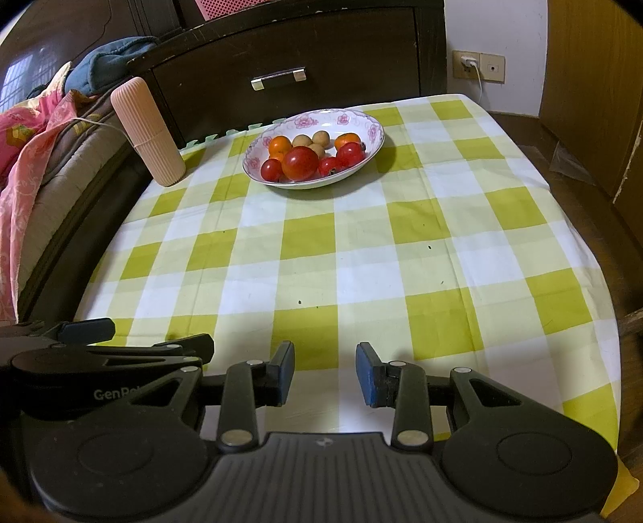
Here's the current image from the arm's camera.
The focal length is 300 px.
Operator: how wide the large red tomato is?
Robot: 4.2 cm
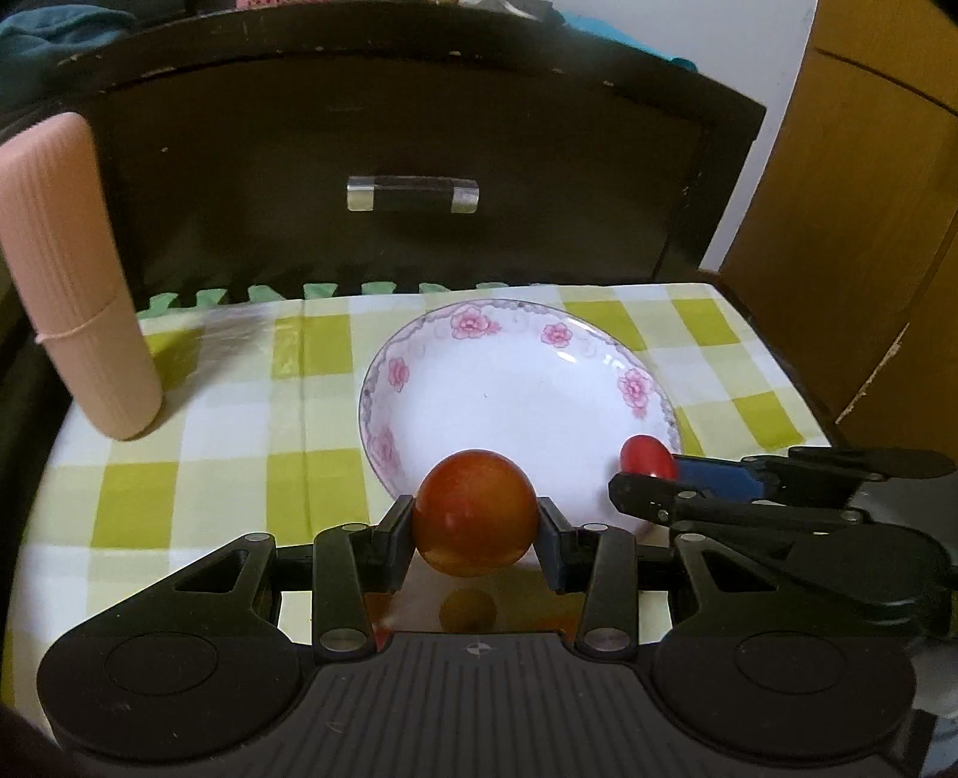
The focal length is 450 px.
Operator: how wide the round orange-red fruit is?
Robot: 3.8 cm
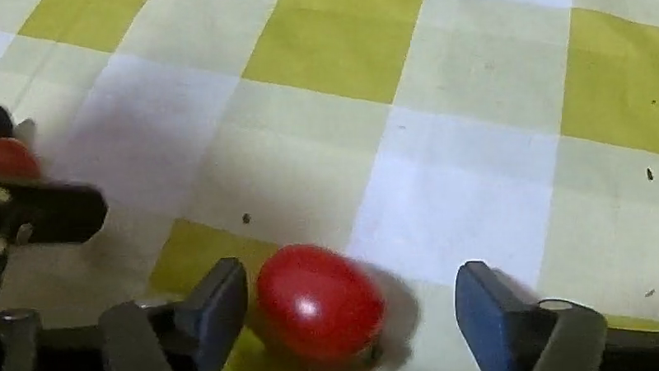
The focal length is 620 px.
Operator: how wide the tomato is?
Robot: 3.0 cm
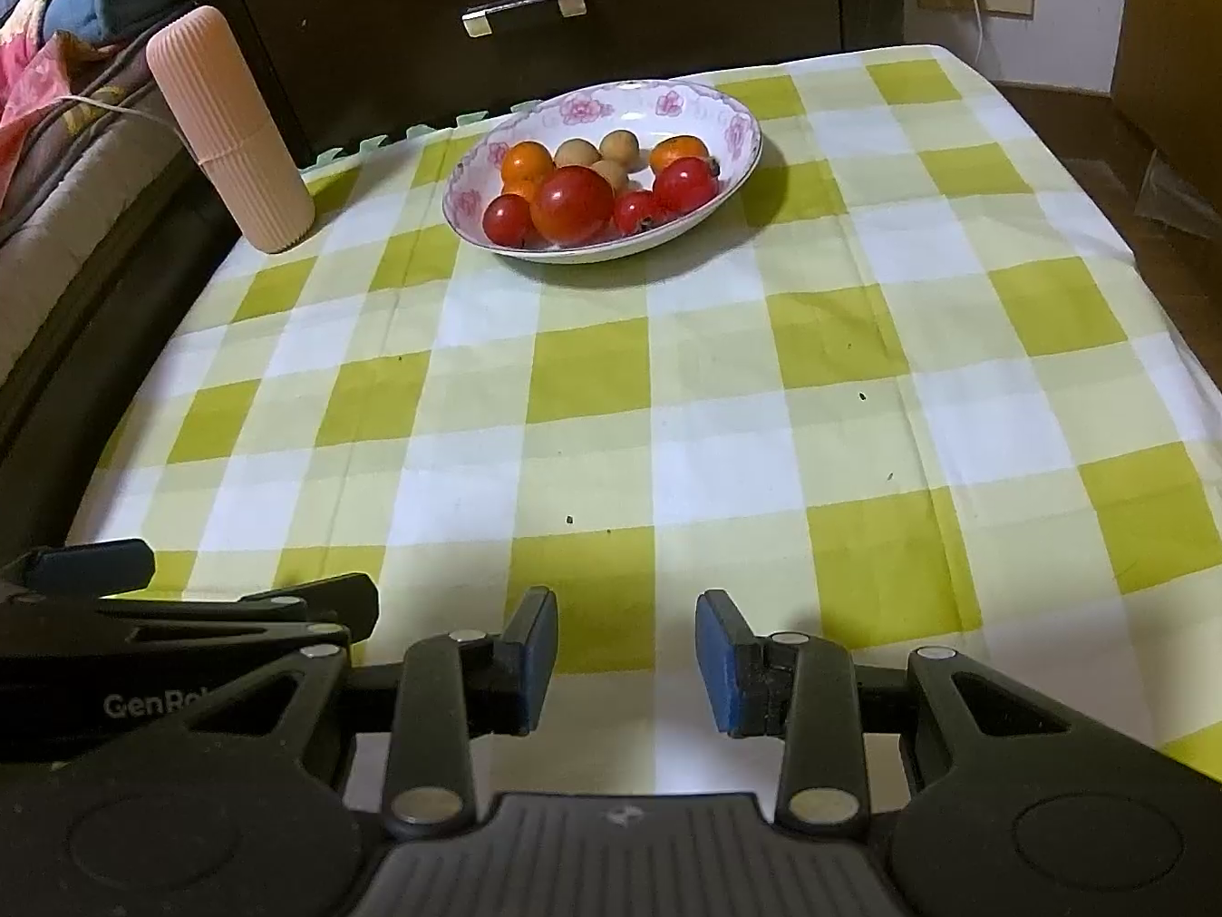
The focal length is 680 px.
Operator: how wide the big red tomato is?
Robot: 4.2 cm
